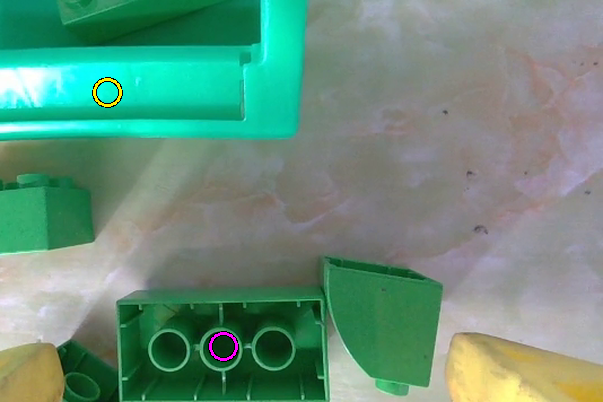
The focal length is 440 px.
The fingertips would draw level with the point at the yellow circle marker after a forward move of 0.053 metres.
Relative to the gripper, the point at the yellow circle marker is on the left.
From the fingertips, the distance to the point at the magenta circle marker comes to 0.049 metres.
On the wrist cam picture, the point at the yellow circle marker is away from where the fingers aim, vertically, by 0.045 metres up.
